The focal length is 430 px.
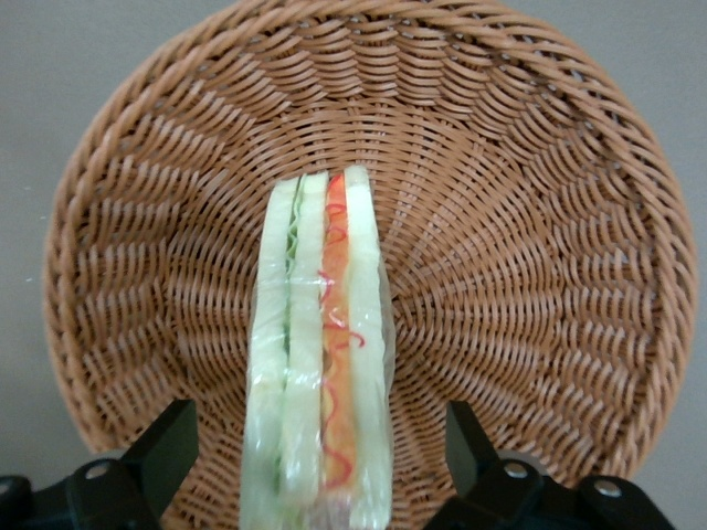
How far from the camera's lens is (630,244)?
19.2 centimetres

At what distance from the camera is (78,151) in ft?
0.593

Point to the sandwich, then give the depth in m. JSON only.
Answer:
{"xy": [322, 366], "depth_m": 0.149}

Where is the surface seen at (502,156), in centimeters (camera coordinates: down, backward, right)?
(-5.8, -21.7, 7.4)

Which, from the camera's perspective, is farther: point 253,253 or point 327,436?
point 253,253

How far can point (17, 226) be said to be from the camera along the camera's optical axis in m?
0.243

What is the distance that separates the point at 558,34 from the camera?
16.6cm

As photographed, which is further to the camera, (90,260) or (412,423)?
(412,423)

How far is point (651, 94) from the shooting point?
224mm

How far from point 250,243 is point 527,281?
14.7 centimetres

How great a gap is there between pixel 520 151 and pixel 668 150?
9.0 cm

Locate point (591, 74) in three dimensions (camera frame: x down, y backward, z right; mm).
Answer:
(-78, -168, 93)

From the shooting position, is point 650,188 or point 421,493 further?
point 421,493

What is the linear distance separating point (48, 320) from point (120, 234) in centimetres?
5.1

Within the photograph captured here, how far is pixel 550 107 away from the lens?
182 millimetres

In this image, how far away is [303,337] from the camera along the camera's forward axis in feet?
0.504

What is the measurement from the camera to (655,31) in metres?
0.218

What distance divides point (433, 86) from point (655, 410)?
180mm
